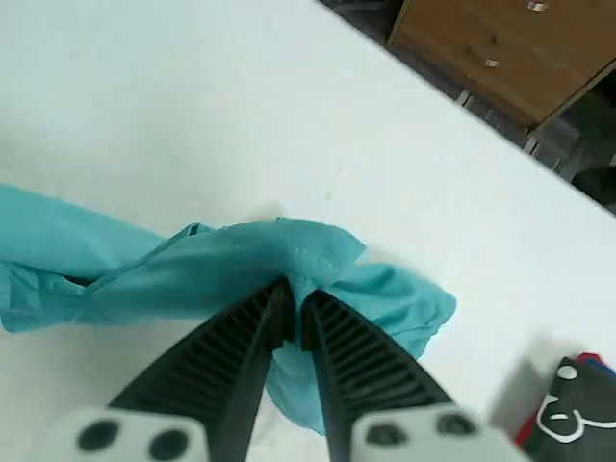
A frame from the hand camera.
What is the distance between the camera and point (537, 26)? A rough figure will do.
It's about 1.09 m away.
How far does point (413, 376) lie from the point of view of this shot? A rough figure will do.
0.09 m from the camera.
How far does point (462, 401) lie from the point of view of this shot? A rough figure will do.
Approximately 0.31 m.
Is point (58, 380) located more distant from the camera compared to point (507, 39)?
No
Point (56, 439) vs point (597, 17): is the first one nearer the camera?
Yes
